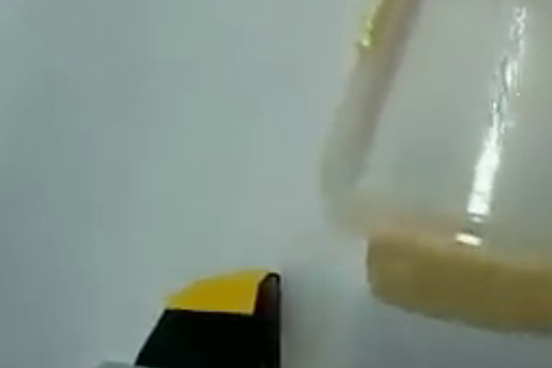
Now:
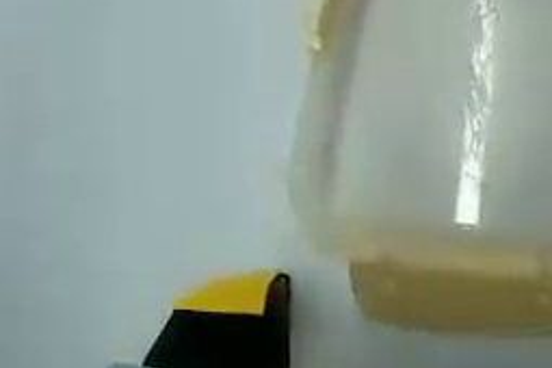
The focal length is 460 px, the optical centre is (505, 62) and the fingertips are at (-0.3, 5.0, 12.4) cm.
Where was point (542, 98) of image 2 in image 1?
out of view
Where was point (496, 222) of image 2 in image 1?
[508, 220]
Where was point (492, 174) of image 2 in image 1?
[508, 176]
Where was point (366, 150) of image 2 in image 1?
[399, 141]
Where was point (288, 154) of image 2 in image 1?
[324, 140]
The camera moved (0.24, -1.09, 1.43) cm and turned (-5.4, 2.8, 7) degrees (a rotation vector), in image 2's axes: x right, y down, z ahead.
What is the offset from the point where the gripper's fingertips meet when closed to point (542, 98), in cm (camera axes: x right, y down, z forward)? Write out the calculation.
Match in image 1: out of view, so can't triangulate
Depth ≈ 14.8 cm
Right of the camera = (x − centre x) × depth / focal length = (542 − 505) × 14.8 / 460 = 1.2 cm
Down from the camera = (y − centre y) × depth / focal length = (98 − 62) × 14.8 / 460 = 1.2 cm
From the fingertips = (right, down, depth) − fingertips = (1.2, 1.2, 14.8) − (-0.3, 5.0, 12.4) = (1.5, -3.8, 2.4) cm
Between the fingers? no
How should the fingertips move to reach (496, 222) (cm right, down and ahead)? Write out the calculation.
Match in image 1: (508, 220)
Lens distortion: small
Without the rotation = (508, 220) rotated by (5.4, -2.8, -7) degrees = (502, 173)
Disparity in y = 173 − 222 = -49 px
Pixels from centre = 173 − 62 = 111 px
Depth = (focal length × move down − pixels from centre × move ahead) / disparity = (460 × (-1.09) − 111 × 1.43) / (-49) = (-501.4 − 158.73) / (-49) = -660.13 / (-49) = 13.5 cm
Right of the camera ≈ -0.3 cm
Down from the camera ≈ 4.9 cm
From the fingertips = (right, down, depth) − fingertips = (-0.3, 4.9, 13.5) − (-0.3, 5.0, 12.4) = (0.0, -0.1, 1.1) cm
Between the fingers? maybe
